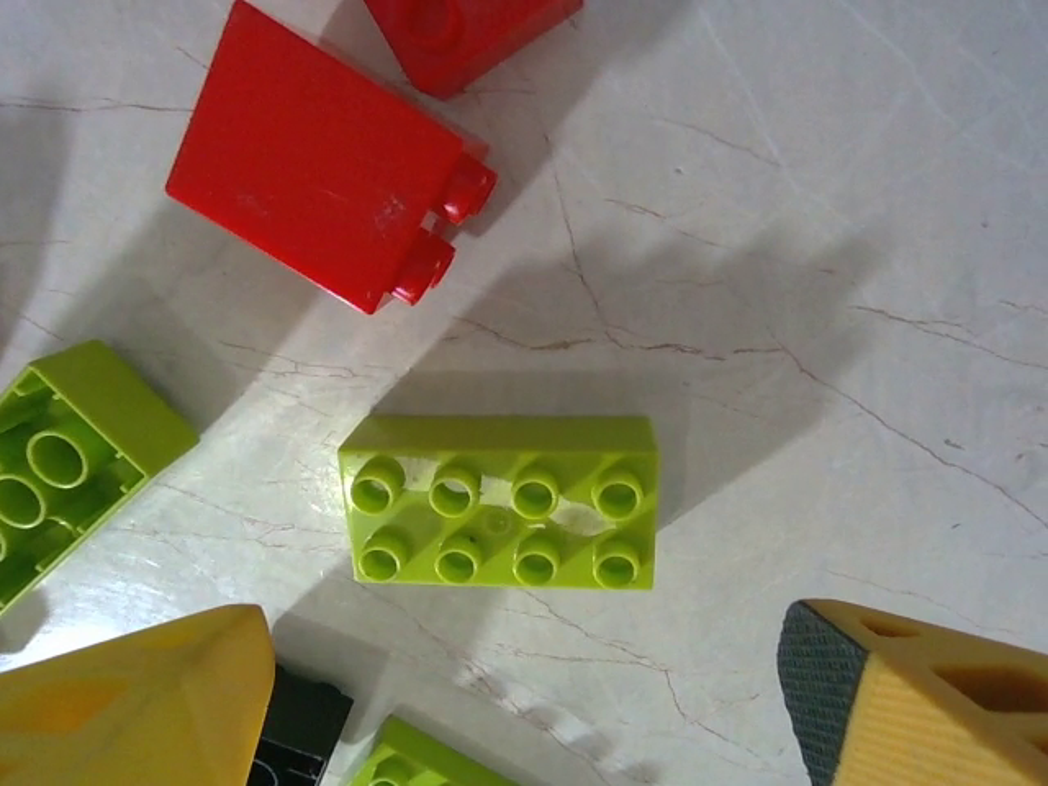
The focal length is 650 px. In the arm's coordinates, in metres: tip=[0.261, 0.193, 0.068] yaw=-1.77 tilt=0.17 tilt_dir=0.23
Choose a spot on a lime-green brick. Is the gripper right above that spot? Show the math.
Lime-green brick: pixel (498, 501)
Going straight down, the gripper lands at: (538, 520)
Error right in the image: about -0.009 m
Error up in the image: about 0.002 m
Image right, in the arm's axes = (cos(yaw), sin(yaw)) = (cos(-1.77), sin(-1.77)) = (-0.198, -0.980)
Image up, in the arm's axes = (-sin(yaw), cos(yaw)) = (0.980, -0.198)
Move = error right * image right + error up * image up = -0.009 * (-0.198, -0.980) + 0.002 * (0.980, -0.198) = (0.004, 0.008) m
Target = tip + move = (0.261, 0.193) + (0.004, 0.008) = (0.265, 0.201) m
Distance to move = sqrt(0.004^2 + 0.008^2) = 0.009 m
Lined up (within 0.02 m)? 0.009 < 0.02, so yes
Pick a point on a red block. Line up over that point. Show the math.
Red block: pixel (320, 205)
Going straight down, the gripper lands at: (538, 520)
Error right in the image: about -0.033 m
Error up in the image: about 0.060 m
Image right, in the arm's axes = (cos(yaw), sin(yaw)) = (cos(-1.77), sin(-1.77)) = (-0.198, -0.980)
Image up, in the arm's axes = (-sin(yaw), cos(yaw)) = (0.980, -0.198)
Move = error right * image right + error up * image up = -0.033 * (-0.198, -0.980) + 0.060 * (0.980, -0.198) = (0.065, 0.020) m
Target = tip + move = (0.261, 0.193) + (0.065, 0.020) = (0.326, 0.213) m
Distance to move = sqrt(0.065^2 + 0.020^2) = 0.068 m
Already lined up (within 0.02 m)? 0.068 >= 0.02, so no
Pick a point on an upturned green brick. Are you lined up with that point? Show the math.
Upturned green brick: pixel (72, 459)
Going straight down, the gripper lands at: (538, 520)
Error right in the image: about -0.100 m
Error up in the image: about 0.008 m
Image right, in the arm's axes = (cos(yaw), sin(yaw)) = (cos(-1.77), sin(-1.77)) = (-0.198, -0.980)
Image up, in the arm's axes = (-sin(yaw), cos(yaw)) = (0.980, -0.198)
Move = error right * image right + error up * image up = -0.100 * (-0.198, -0.980) + 0.008 * (0.980, -0.198) = (0.028, 0.096) m
Target = tip + move = (0.261, 0.193) + (0.028, 0.096) = (0.289, 0.289) m
Distance to move = sqrt(0.028^2 + 0.096^2) = 0.100 m
Lined up (within 0.02 m)? 0.100 >= 0.02, so no
